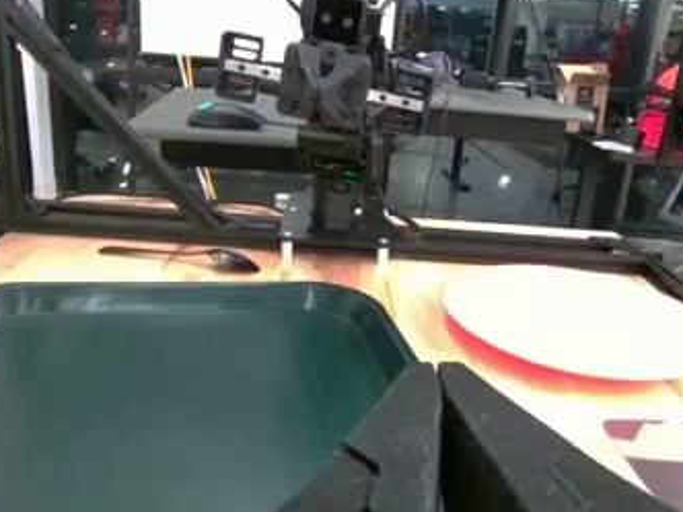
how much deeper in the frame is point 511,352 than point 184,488 16.9 cm
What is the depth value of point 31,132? 78.7 cm
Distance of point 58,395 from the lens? 44.4 cm
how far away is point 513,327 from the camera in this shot 60.4 cm
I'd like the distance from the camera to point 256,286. 59.9 cm
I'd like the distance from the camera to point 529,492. 6.3 cm
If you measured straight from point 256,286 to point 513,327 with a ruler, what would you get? 23.7 cm
